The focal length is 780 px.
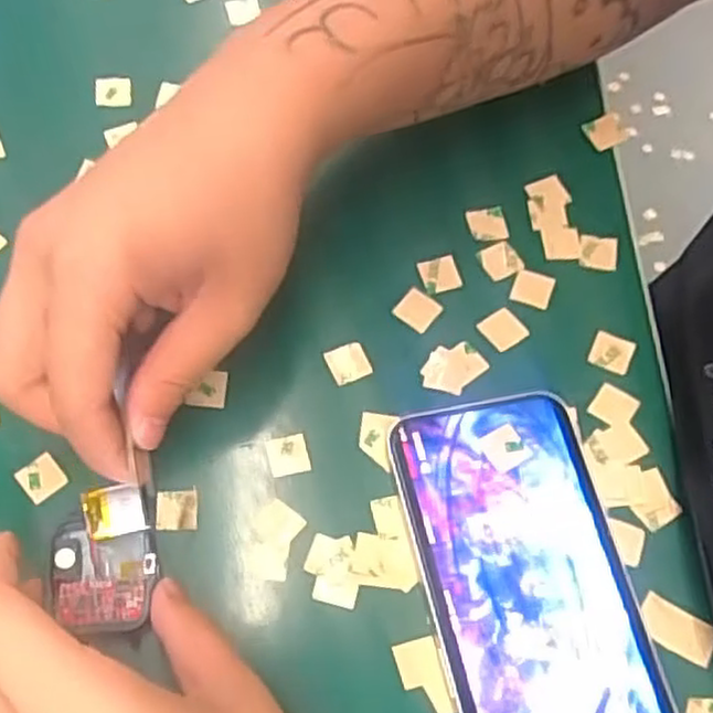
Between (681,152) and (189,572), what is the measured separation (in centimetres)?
131.8

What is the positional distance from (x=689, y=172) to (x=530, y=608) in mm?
1276

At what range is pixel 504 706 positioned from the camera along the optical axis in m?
0.251

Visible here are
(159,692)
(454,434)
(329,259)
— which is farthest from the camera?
(329,259)

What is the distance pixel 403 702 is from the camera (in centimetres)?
25.6

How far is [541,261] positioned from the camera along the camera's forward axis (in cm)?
34.3

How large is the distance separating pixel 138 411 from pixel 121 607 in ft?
0.223

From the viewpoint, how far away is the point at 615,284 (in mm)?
341

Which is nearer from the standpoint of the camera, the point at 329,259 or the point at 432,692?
the point at 432,692

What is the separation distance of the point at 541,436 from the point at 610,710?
9.8 centimetres

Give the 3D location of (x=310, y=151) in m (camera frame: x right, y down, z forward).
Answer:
(-0.016, -0.064, 0.265)

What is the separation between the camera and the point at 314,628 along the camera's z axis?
0.264 meters

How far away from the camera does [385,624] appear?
26.7cm

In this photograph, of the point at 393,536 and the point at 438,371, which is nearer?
the point at 393,536

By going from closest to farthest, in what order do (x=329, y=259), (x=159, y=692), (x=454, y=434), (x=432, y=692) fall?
(x=159, y=692), (x=432, y=692), (x=454, y=434), (x=329, y=259)

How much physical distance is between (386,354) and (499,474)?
6.5 centimetres

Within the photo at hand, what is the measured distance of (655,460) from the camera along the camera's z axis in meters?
0.308

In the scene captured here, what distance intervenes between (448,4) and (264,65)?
0.069 metres

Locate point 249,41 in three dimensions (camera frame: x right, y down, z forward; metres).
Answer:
(-0.036, -0.102, 0.275)

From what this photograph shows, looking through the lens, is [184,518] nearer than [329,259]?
Yes

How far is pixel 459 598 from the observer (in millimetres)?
267

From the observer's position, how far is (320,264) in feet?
1.099

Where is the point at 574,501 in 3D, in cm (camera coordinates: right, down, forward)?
(7.9, 5.4, 28.9)
